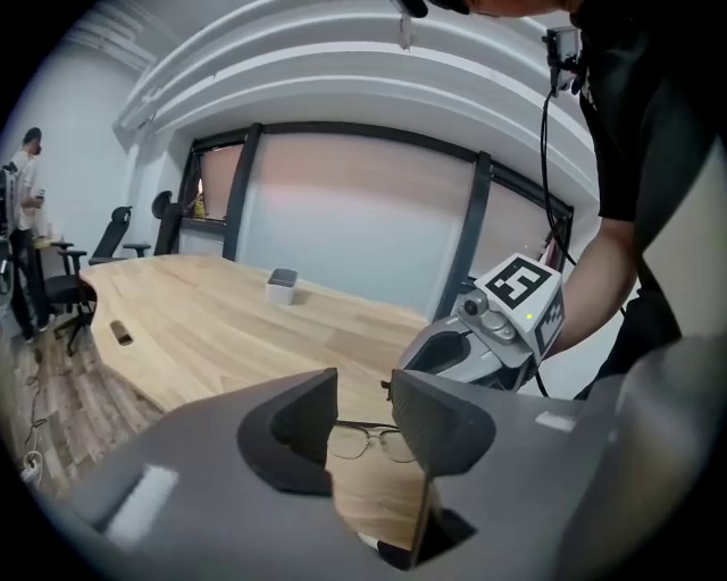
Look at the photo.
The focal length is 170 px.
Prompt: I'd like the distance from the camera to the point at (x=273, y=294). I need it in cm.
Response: Approximately 50.1 cm.

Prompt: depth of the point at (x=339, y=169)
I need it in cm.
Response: The point at (x=339, y=169) sits about 104.0 cm away.

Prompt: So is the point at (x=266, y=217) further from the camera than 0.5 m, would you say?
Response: yes

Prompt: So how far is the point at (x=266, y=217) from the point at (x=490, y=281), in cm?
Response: approx 144.8 cm

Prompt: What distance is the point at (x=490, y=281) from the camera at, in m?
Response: I'd estimate 0.161 m.

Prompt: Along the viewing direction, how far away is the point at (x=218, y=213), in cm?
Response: Roughly 128.9 cm.

